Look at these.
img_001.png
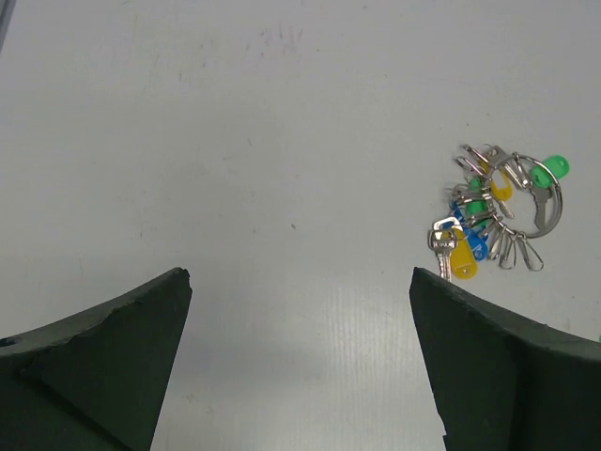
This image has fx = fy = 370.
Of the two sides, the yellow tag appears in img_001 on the right.
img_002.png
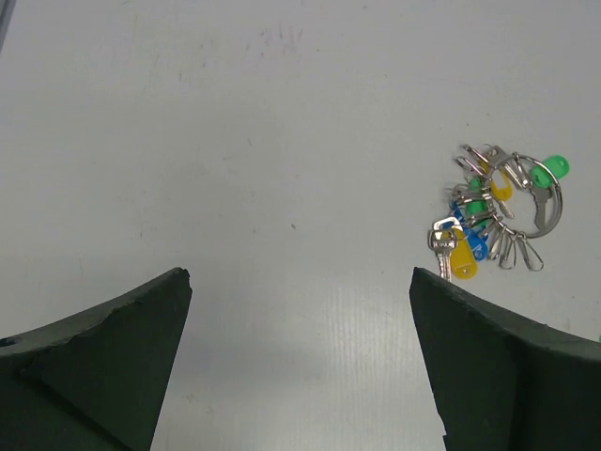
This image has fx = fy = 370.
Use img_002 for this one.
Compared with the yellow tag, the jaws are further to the left in the image.
